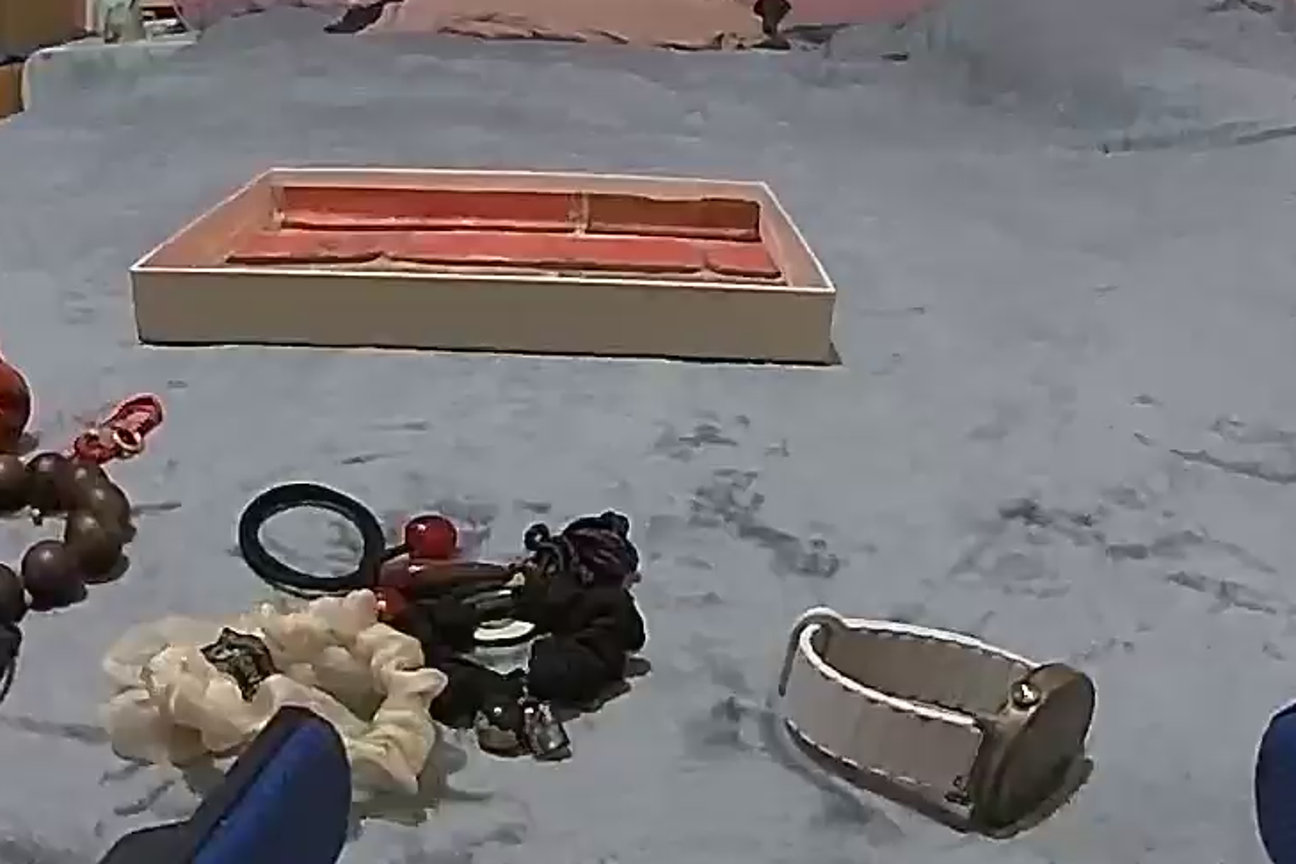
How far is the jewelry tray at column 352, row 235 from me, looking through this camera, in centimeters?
63.6 cm

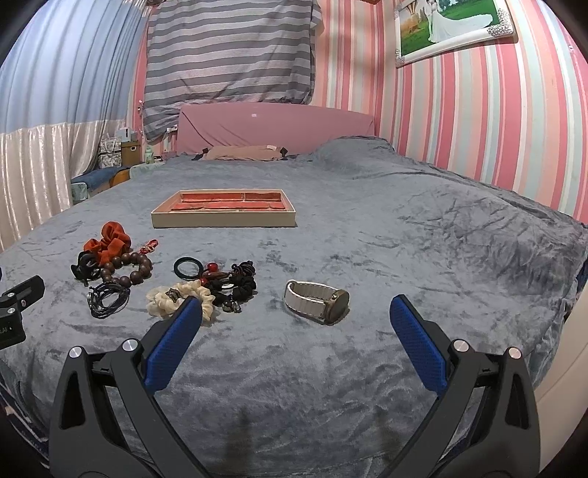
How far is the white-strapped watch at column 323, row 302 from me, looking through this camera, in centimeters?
25.3 cm

